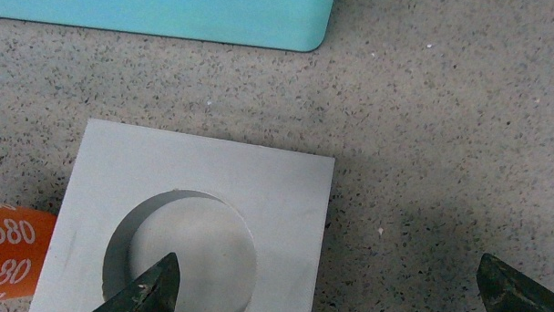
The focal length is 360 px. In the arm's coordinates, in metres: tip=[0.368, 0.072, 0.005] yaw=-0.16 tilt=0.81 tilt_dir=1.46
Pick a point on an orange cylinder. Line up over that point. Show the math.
Orange cylinder: at (25, 227)
Where the gripper would land: (318, 266)
Error right in the image ≈ -0.132 m
Error up in the image ≈ 0.017 m
Image right, in the arm's axes = (cos(yaw), sin(yaw)) = (cos(-0.16), sin(-0.16)) = (0.987, -0.159)
Image up, in the arm's axes = (-sin(yaw), cos(yaw)) = (0.159, 0.987)
Move = error right × image right + error up × image up = -0.132 × (0.987, -0.159) + 0.017 × (0.159, 0.987) = (-0.128, 0.038) m
New position = tip + move = (0.368, 0.072) + (-0.128, 0.038) = (0.240, 0.110) m
Length of the move = √((-0.128)² + 0.038²) = 0.134 m
Lined up before moving (within 0.02 m)? 0.134 ≥ 0.02, so no
